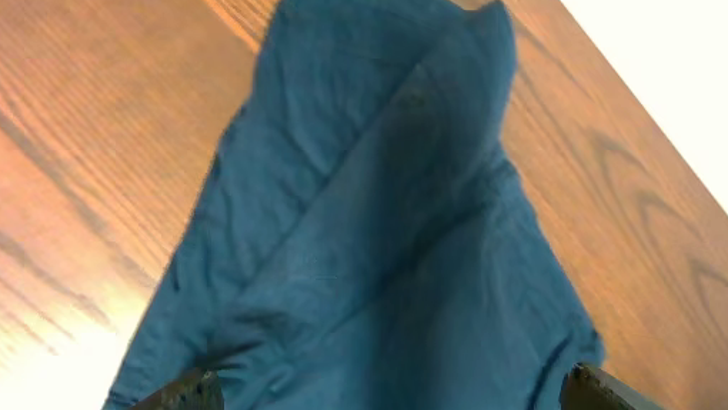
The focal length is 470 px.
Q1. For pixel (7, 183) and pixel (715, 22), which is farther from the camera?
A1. pixel (715, 22)

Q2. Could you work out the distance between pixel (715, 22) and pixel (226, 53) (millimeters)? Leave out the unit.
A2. 488

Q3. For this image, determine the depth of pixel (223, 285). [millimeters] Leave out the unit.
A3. 383

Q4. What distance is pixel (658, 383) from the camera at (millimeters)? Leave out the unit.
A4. 493

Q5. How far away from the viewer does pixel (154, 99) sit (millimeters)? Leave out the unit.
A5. 404

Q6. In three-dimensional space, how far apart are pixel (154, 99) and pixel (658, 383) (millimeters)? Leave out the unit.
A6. 593

